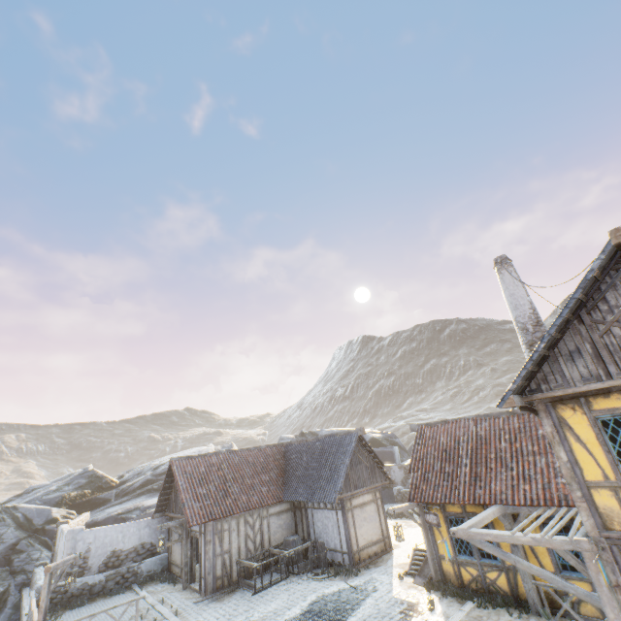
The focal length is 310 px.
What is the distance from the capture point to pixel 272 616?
11617 mm

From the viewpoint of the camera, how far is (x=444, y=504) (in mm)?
12227

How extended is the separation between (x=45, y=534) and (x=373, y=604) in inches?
963

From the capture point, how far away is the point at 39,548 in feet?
70.2

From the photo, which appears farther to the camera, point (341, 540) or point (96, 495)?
point (96, 495)

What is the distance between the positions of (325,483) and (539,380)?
12324 millimetres

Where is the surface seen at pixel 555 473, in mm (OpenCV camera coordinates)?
(7965, 5315, 10094)

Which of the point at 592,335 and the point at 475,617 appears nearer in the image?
the point at 592,335

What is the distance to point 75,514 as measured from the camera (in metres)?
24.7

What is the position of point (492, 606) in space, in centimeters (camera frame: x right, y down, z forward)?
(590, 961, 1007)

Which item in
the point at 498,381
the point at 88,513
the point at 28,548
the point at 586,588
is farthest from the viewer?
the point at 498,381

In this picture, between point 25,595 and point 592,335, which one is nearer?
point 592,335

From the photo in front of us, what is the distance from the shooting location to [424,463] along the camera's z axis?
13.8 metres

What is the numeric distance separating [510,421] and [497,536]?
18.3ft

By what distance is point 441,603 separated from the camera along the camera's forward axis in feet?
35.6

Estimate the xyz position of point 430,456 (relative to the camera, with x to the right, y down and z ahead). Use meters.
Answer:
(5.35, 6.52, 13.86)

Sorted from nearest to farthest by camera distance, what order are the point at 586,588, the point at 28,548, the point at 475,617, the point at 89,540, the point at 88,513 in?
the point at 586,588
the point at 475,617
the point at 89,540
the point at 28,548
the point at 88,513

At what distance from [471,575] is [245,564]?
9.66 meters

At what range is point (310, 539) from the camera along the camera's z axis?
650 inches

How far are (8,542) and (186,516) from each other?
1655 centimetres

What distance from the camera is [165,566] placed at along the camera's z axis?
1784cm

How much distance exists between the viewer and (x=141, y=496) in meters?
29.2

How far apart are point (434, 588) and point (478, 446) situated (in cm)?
548
